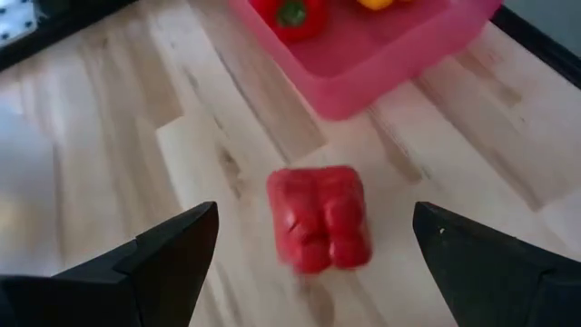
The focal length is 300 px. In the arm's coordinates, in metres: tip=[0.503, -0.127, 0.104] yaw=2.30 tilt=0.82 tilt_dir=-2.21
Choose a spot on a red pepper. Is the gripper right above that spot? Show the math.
Red pepper: pixel (318, 203)
Going straight down, the gripper lands at: (331, 240)
Offset right in the image ≈ -0.005 m
Offset up in the image ≈ 0.019 m
Image right, in the arm's axes = (cos(yaw), sin(yaw)) = (cos(2.30), sin(2.30)) = (-0.666, 0.746)
Image up, in the arm's axes = (-sin(yaw), cos(yaw)) = (-0.746, -0.666)
Move = offset right × image right + offset up × image up = -0.005 × (-0.666, 0.746) + 0.019 × (-0.746, -0.666) = (-0.011, -0.016) m
Goal = tip + move = (0.503, -0.127) + (-0.011, -0.016) = (0.492, -0.143) m
Length of the move = √((-0.011)² + (-0.016)²) = 0.019 m
Lined up (within 0.02 m)? 0.019 < 0.02, so yes
